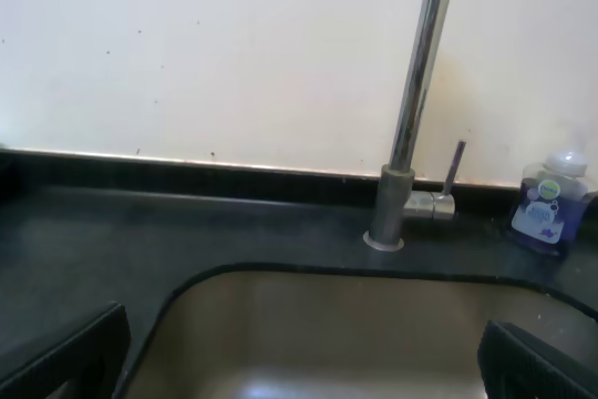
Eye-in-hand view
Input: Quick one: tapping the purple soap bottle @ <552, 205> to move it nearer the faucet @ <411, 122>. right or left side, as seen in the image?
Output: Right
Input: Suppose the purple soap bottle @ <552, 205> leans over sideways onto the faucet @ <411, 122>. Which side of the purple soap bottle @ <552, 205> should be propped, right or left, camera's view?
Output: Left
